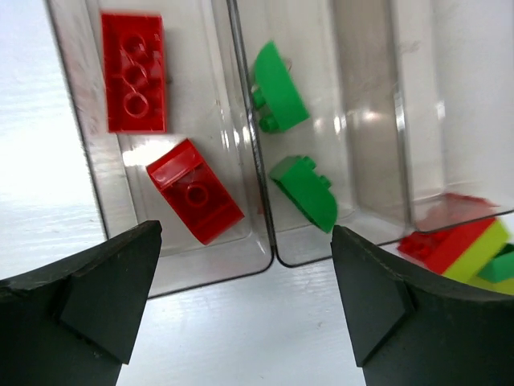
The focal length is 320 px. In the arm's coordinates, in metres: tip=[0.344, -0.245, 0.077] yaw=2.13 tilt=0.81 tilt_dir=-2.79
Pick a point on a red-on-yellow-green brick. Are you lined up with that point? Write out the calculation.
Red-on-yellow-green brick: pixel (493, 239)
Spot straight below the gripper: (231, 216)
Gap right in the picture ≈ 0.186 m
Gap up in the picture ≈ -0.019 m
Picture right, in the arm's axes = (cos(yaw), sin(yaw)) = (cos(2.13), sin(2.13)) = (-0.531, 0.848)
Picture up, in the arm's axes = (-sin(yaw), cos(yaw)) = (-0.848, -0.531)
Move = gap right × picture right + gap up × picture up = 0.186 × (-0.531, 0.848) + (-0.019) × (-0.848, -0.531) = (-0.083, 0.168) m
Target = tip + move = (0.344, -0.245) + (-0.083, 0.168) = (0.261, -0.077) m
Distance to move = √((-0.083)² + 0.168²) = 0.187 m
Lined up (within 0.02 m)? 0.187 ≥ 0.02, so no
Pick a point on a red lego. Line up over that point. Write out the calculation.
Red lego: pixel (181, 174)
Spot straight below the gripper: (231, 216)
Gap right in the picture ≈ -0.030 m
Gap up in the picture ≈ 0.026 m
Picture right, in the arm's axes = (cos(yaw), sin(yaw)) = (cos(2.13), sin(2.13)) = (-0.531, 0.848)
Picture up, in the arm's axes = (-sin(yaw), cos(yaw)) = (-0.848, -0.531)
Move = gap right × picture right + gap up × picture up = -0.030 × (-0.531, 0.848) + 0.026 × (-0.848, -0.531) = (-0.006, -0.039) m
Target = tip + move = (0.344, -0.245) + (-0.006, -0.039) = (0.338, -0.284) m
Distance to move = √((-0.006)² + (-0.039)²) = 0.039 m
Lined up to begin with (within 0.02 m)? 0.039 ≥ 0.02, so no
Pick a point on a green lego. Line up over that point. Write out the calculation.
Green lego: pixel (293, 174)
Spot straight below the gripper: (231, 216)
Gap right in the picture ≈ 0.034 m
Gap up in the picture ≈ 0.027 m
Picture right, in the arm's axes = (cos(yaw), sin(yaw)) = (cos(2.13), sin(2.13)) = (-0.531, 0.848)
Picture up, in the arm's axes = (-sin(yaw), cos(yaw)) = (-0.848, -0.531)
Move = gap right × picture right + gap up × picture up = 0.034 × (-0.531, 0.848) + 0.027 × (-0.848, -0.531) = (-0.041, 0.014) m
Target = tip + move = (0.344, -0.245) + (-0.041, 0.014) = (0.303, -0.231) m
Distance to move = √((-0.041)² + 0.014²) = 0.043 m
Lined up to begin with (within 0.02 m)? 0.043 ≥ 0.02, so no
